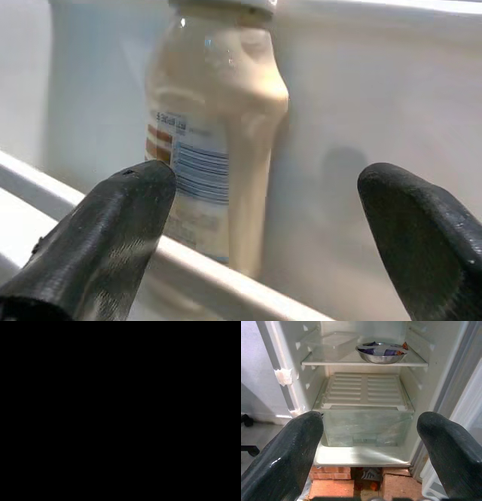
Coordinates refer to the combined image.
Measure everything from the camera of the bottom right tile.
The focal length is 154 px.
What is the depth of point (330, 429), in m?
0.631
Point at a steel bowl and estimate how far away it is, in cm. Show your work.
Pixel: (382, 353)
Opposite edges: (358, 352), (407, 353)
Apparent size = sqrt((407 - 358)**2 + (353 - 352)**2) = 49 px
True size ~ 14.0 cm
Distance = focal length * true size / apparent size = 154 * 14.0 / 49 = 44.0 cm
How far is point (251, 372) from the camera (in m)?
0.871
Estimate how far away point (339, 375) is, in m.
0.720
